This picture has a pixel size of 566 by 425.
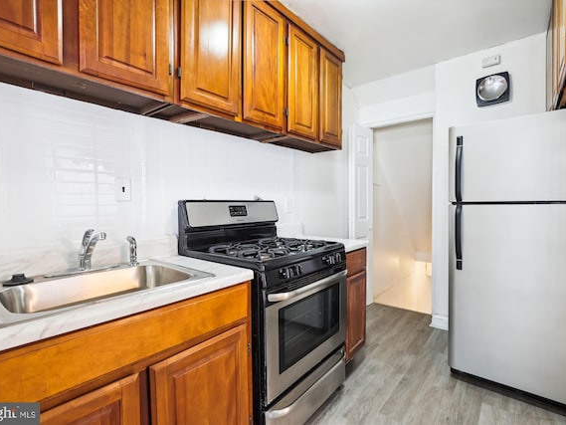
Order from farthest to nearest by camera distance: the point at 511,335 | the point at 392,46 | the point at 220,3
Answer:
the point at 392,46, the point at 511,335, the point at 220,3

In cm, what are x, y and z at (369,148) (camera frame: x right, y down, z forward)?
(101, -74, 343)

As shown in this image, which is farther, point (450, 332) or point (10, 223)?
point (450, 332)

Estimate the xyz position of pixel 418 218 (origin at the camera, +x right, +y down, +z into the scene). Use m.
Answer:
(2.05, 0.09, 4.47)

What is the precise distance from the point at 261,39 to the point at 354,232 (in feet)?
6.74

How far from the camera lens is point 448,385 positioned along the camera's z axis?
1.98m

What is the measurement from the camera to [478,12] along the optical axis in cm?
204

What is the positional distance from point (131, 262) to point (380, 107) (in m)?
3.02

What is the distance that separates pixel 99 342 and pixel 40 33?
102cm

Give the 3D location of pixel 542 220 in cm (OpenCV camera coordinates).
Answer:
(151, 5, 169)

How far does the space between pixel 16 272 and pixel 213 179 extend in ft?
3.47

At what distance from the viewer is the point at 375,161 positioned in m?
4.10

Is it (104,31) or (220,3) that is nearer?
(104,31)

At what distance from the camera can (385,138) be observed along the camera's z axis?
3952 millimetres

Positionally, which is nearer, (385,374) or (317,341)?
(317,341)

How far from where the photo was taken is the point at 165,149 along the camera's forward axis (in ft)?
5.56

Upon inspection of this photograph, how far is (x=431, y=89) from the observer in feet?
9.87

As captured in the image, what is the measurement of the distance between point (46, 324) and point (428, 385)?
218 centimetres

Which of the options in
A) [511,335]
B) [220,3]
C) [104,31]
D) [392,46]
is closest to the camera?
[104,31]

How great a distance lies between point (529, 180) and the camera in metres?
1.73

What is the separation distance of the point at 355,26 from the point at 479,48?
1219 mm

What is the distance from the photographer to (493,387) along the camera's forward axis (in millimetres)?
1937

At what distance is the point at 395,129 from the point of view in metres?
3.73
